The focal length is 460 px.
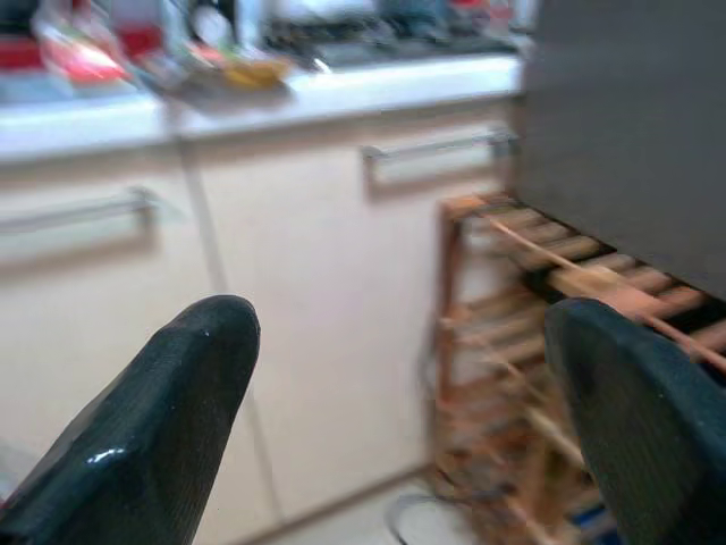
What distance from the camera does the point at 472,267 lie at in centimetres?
69.1

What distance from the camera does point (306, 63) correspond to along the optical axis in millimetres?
537

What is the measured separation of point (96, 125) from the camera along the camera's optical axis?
422 mm

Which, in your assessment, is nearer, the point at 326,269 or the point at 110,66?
the point at 110,66

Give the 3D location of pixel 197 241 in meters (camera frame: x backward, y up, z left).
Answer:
(-0.535, 0.036, 0.197)

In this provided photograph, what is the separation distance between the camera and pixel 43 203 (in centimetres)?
44.2

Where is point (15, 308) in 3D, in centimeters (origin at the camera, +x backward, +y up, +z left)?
(-47.6, -3.7, 36.6)

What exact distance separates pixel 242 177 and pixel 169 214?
0.088 metres

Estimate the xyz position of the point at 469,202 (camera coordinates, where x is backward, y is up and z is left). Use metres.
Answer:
(-0.620, 0.093, -0.135)

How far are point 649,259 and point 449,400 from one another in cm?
45.2

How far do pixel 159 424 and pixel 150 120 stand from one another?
0.451 metres

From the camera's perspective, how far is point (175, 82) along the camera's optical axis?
432mm

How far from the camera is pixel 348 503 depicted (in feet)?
2.959

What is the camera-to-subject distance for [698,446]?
0.060 m

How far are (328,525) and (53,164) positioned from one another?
29.90 inches

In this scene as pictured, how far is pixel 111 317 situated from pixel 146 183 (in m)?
0.167

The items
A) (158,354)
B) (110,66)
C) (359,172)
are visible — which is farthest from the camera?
(359,172)

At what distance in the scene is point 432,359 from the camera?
32.60 inches

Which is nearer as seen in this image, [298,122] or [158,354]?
[158,354]

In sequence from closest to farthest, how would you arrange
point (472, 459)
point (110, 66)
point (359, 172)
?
point (110, 66), point (359, 172), point (472, 459)

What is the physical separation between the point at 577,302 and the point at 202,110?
0.451m

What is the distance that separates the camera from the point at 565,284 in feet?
1.551

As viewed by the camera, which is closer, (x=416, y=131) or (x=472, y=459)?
(x=416, y=131)
